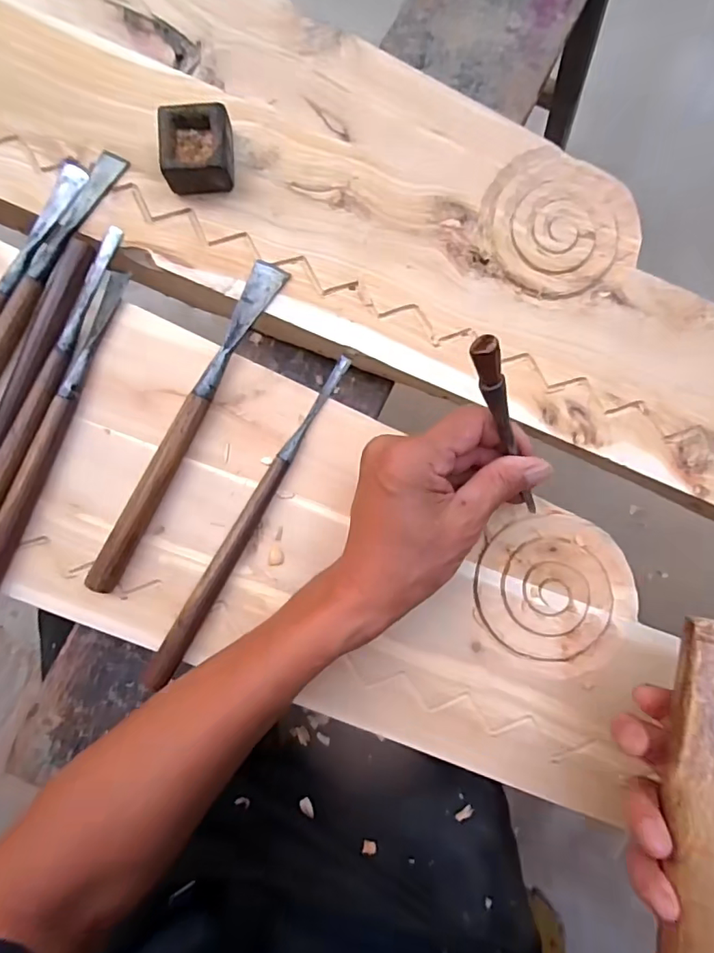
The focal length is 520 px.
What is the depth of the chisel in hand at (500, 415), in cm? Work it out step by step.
Edge pixels: (484, 334), (528, 510)
Physical size ≈ 10.2 cm
Apparent size = sqrt((528 - 484)^2 + (510 - 334)^2) = 181 px
Depth = focal length * physical size / apparent size = 520 * 10.2 / 181 = 29.3 cm
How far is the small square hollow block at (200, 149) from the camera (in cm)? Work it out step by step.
Edge pixels: (195, 103), (195, 194)
Physical size ≈ 6.3 cm
Apparent size = 194 - 103 = 91 px
Depth = focal length * physical size / apparent size = 520 * 6.3 / 91 = 36.0 cm
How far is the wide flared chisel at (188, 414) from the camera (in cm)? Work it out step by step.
Edge pixels: (274, 265), (92, 590)
Physical size ≈ 25.7 cm
Apparent size = sqrt((274 - 92)^2 + (590 - 265)^2) = 372 px
Depth = focal length * physical size / apparent size = 520 * 25.7 / 372 = 35.9 cm
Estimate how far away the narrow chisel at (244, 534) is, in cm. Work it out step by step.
Edge pixels: (347, 359), (149, 690)
Physical size ≈ 26.2 cm
Apparent size = sqrt((347 - 149)^2 + (690 - 359)^2) = 386 px
Depth = focal length * physical size / apparent size = 520 * 26.2 / 386 = 35.3 cm
